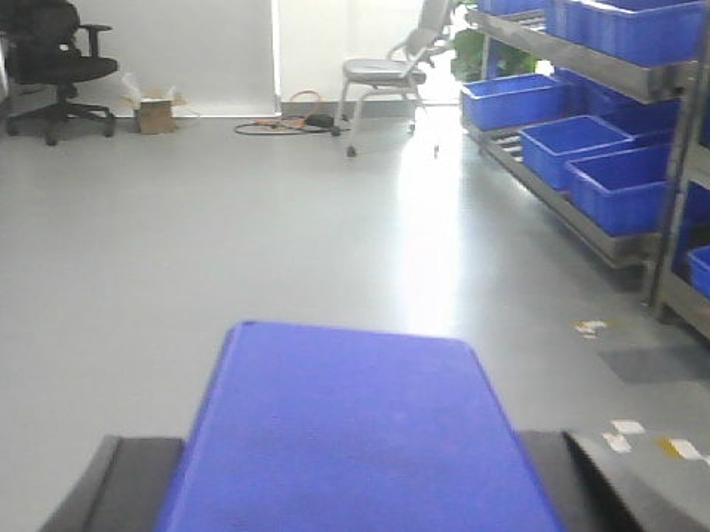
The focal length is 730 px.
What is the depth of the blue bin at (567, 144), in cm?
307.5
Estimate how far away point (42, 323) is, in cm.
225.5
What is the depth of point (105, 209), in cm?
314.1
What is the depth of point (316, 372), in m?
0.103
